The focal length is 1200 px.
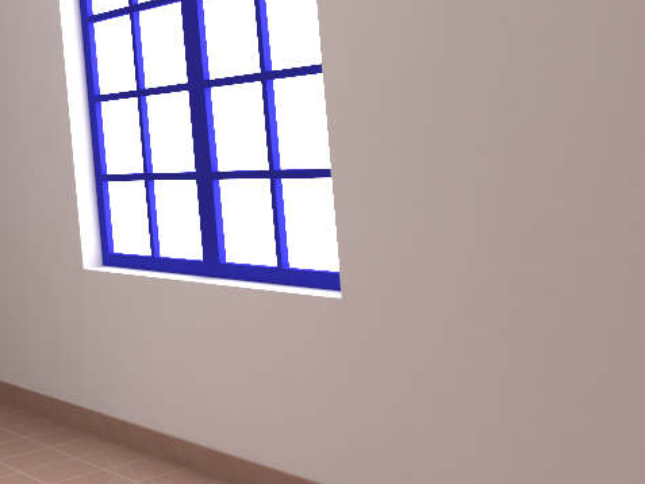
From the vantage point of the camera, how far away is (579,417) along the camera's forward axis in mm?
3059

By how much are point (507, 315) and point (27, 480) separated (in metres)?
2.19

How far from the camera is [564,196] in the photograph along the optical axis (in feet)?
9.83

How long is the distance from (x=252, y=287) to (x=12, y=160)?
1.90 metres

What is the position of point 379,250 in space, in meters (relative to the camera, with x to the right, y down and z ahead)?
(0.16, 0.02, 3.56)

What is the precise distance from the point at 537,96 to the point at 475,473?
41.8 inches

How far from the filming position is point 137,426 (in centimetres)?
483

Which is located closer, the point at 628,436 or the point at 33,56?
the point at 628,436

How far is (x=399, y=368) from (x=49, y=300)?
7.60 ft

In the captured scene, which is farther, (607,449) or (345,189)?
(345,189)

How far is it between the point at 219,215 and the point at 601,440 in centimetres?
183

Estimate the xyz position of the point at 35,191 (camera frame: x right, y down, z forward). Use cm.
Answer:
(-129, -23, 534)

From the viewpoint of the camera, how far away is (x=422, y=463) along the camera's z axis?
11.6 feet

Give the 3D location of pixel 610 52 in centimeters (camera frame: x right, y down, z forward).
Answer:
(67, -44, 283)

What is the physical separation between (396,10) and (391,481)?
4.57 feet

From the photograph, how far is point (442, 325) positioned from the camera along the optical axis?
3.39m

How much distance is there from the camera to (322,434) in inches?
153

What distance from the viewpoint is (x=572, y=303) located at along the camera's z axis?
9.92 ft

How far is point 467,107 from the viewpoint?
10.5 feet

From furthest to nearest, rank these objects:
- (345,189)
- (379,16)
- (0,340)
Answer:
1. (0,340)
2. (345,189)
3. (379,16)

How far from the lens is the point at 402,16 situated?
3.35m

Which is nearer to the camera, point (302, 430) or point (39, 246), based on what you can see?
point (302, 430)

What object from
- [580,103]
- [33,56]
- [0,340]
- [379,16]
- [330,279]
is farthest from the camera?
[0,340]
